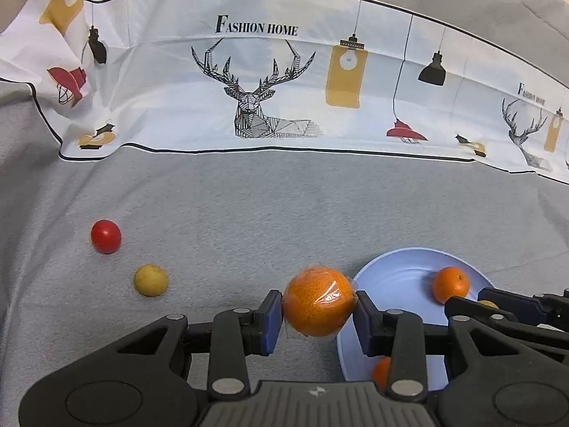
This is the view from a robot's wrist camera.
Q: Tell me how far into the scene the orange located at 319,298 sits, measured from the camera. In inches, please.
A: 5.6 in
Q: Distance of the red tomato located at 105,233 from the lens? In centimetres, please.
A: 22.6 cm
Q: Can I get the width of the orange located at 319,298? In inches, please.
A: 1.3 in
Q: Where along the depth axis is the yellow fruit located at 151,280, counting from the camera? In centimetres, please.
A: 22.0 cm
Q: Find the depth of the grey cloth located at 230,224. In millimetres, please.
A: 302 mm
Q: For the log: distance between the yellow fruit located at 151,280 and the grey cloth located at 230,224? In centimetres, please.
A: 10.5 cm
